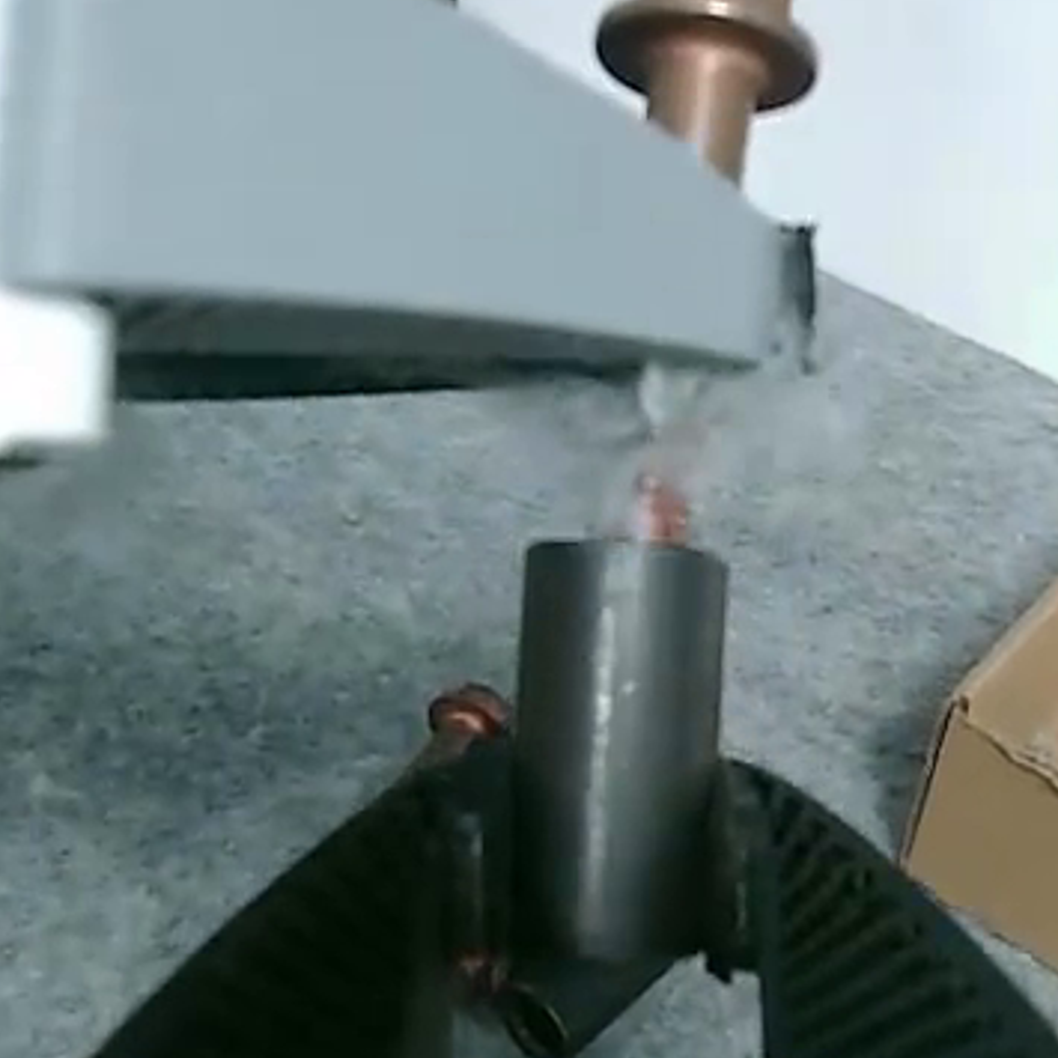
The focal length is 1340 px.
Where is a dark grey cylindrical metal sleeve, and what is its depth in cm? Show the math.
Location: (621, 651)
Edges: (605, 957), (627, 544)
Apparent span = sqrt((627 - 605)^2 + (957 - 544)^2) = 414 px
Physical span ≈ 3.2 cm
Distance from the camera = focal length * physical span / apparent span = 1340 * 3.2 / 414 = 10.4 cm
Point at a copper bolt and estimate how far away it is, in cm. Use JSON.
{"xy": [704, 40], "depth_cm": 12.8}
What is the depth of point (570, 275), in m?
0.09
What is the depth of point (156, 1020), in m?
0.09
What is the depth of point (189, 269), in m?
0.07
